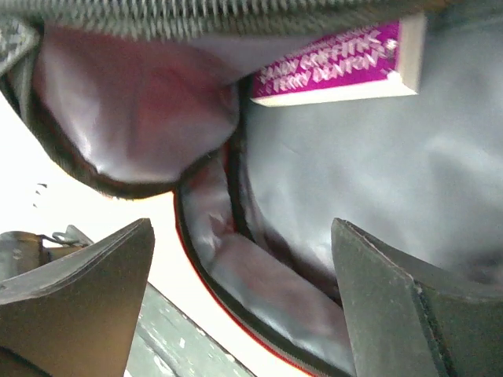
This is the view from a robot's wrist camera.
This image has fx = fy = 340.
If you were moving the book near (359, 64) instead, would you move it right or left, as the camera sees it, to put it dead centre? Answer: Left
If a curtain were drawn across the photo starting from the right edge, would the bag near (440, 166) be hidden before the centre is? Answer: Yes
